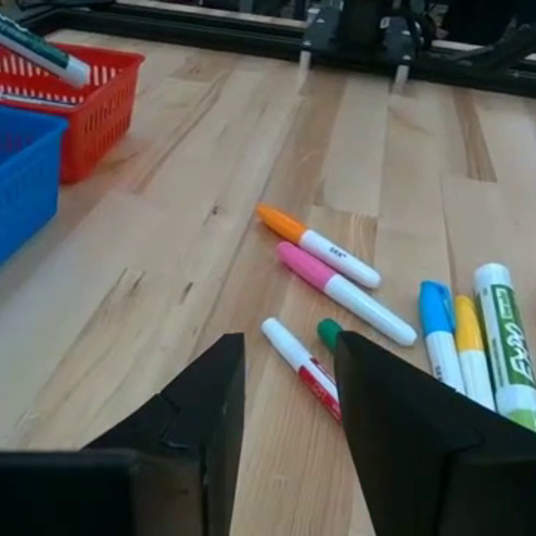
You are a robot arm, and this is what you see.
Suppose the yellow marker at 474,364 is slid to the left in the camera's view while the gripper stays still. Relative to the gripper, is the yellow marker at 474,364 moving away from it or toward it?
Toward it
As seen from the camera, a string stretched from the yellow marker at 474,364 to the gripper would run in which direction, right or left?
Left
